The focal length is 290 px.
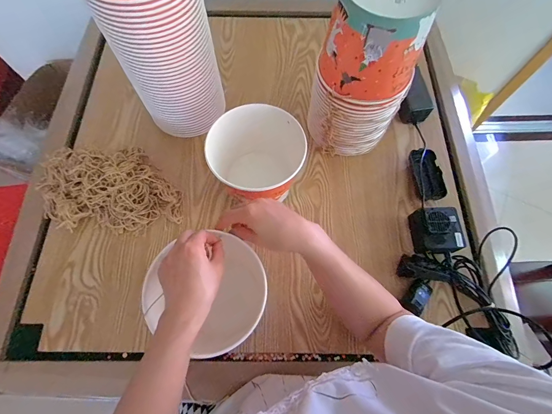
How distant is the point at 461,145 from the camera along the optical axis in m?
0.632

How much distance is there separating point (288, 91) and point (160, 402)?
0.615 meters

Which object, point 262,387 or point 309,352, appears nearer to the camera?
point 262,387

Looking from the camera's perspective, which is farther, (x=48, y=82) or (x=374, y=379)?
(x=48, y=82)

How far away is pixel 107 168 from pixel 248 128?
274 mm

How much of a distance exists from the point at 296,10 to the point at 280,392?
795 mm

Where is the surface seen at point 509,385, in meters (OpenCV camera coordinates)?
(0.204, 0.156, 0.254)

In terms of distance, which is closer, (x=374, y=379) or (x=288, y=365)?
(x=374, y=379)

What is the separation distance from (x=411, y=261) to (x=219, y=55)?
2.063 ft

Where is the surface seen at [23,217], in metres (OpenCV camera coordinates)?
(-0.478, 0.019, 0.552)

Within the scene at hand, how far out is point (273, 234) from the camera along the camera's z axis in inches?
15.23

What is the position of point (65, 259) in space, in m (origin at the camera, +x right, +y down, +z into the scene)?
(-0.378, 0.095, 0.522)

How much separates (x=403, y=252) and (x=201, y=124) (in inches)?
18.28

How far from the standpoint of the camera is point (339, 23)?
1.298ft

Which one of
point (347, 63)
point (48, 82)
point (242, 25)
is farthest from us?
point (48, 82)

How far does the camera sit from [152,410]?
309 millimetres

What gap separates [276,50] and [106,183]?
0.499 meters

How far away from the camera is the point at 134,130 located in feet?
2.071

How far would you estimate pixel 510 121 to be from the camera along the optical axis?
157.8cm

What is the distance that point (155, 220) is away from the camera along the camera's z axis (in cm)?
54.8

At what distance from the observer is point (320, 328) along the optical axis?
497 millimetres

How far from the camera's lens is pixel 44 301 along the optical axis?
1.641ft

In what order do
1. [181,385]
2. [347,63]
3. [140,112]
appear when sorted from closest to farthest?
[181,385] → [347,63] → [140,112]
